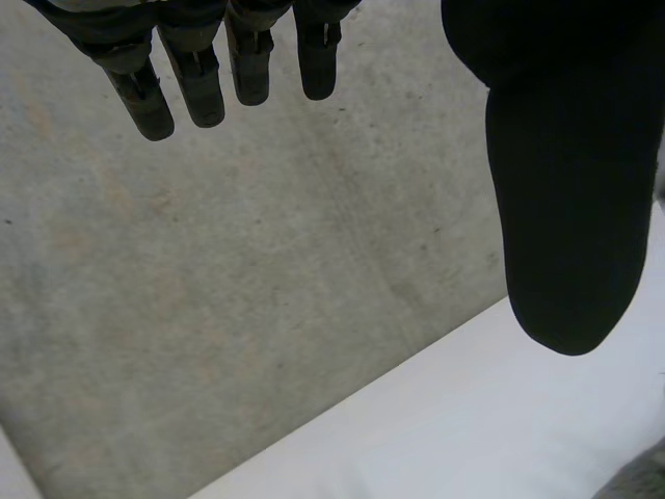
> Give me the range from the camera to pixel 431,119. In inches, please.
28.5 in
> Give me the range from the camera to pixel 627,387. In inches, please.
15.0 in
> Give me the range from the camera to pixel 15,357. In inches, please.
21.7 in
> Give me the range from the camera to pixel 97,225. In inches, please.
23.0 in
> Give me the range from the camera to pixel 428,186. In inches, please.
28.2 in
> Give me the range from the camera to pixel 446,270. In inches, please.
28.2 in
